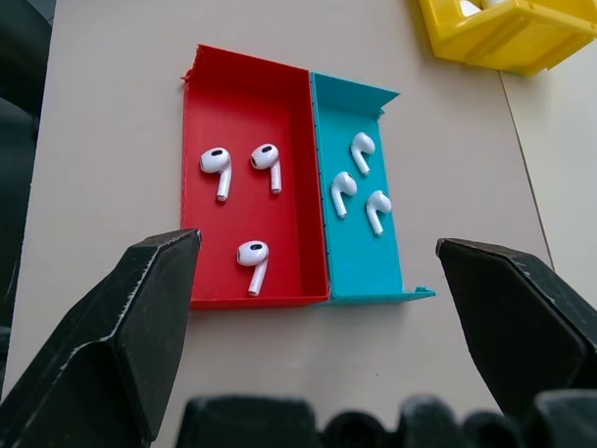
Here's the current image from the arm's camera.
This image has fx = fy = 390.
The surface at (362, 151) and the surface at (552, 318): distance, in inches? It's about 8.9in.
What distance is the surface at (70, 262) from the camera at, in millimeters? That's 187mm.
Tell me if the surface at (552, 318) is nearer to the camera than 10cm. Yes.
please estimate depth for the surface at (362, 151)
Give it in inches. The depth is 11.0in.
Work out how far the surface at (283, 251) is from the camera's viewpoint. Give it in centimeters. 23.1cm or so.
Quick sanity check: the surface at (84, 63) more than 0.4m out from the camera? No.
